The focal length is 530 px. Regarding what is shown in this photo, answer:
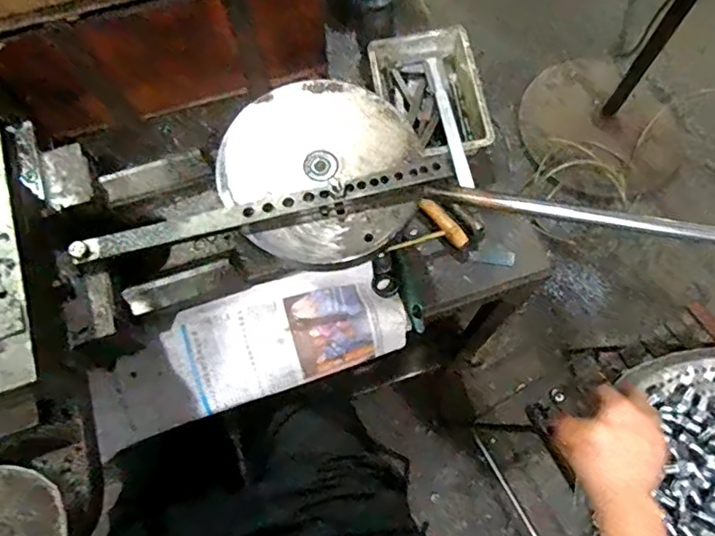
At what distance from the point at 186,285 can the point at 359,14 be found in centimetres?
44.0

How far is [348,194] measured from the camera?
472 mm

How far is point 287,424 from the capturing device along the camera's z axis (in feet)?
1.948

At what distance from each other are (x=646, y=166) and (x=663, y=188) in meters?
0.079

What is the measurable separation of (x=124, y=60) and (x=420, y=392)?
942mm

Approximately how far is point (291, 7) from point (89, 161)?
10.79 inches

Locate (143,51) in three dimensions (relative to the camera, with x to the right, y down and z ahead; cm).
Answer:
(-23.4, -23.7, 59.3)

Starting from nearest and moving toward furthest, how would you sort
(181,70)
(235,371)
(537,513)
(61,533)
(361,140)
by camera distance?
(61,533) → (361,140) → (235,371) → (181,70) → (537,513)

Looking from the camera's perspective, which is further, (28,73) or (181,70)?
(181,70)

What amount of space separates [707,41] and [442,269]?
59.94 inches

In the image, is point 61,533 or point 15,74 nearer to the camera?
point 61,533

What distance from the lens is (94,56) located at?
1.892 ft

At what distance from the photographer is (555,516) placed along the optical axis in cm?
115.2

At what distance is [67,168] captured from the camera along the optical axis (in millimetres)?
507

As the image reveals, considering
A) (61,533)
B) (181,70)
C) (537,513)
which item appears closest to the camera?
(61,533)

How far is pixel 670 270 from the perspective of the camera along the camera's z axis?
1375 millimetres

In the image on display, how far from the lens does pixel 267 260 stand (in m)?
0.502

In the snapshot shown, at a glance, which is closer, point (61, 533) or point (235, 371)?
point (61, 533)

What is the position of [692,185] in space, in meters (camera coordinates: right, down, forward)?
(0.918, -0.225, 1.432)

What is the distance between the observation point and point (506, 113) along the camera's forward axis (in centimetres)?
176.9

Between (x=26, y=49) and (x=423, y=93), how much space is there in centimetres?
43.1

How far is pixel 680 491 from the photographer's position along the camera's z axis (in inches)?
22.15

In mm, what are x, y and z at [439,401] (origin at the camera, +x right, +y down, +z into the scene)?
(194, 318, 1247)
